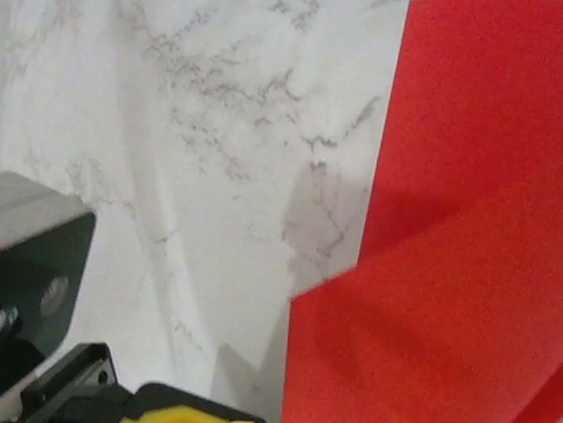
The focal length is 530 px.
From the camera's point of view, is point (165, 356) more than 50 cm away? no
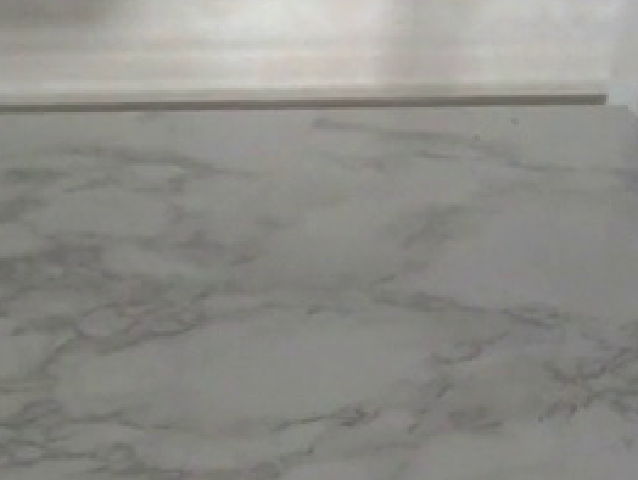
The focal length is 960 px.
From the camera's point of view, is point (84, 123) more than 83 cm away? no
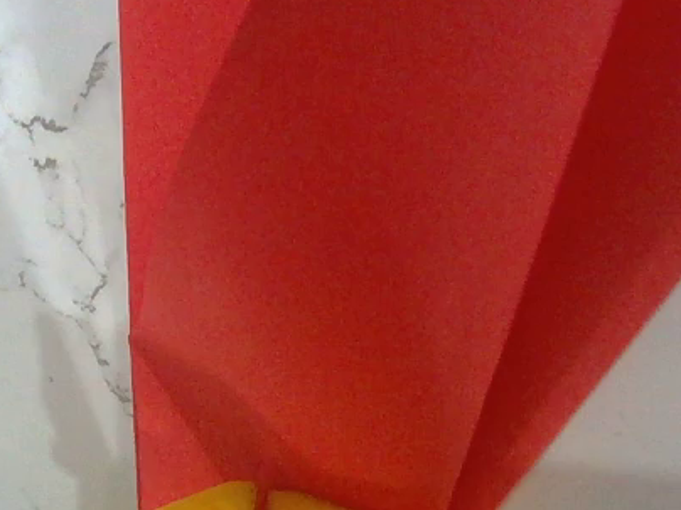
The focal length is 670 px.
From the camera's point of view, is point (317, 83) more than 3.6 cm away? yes
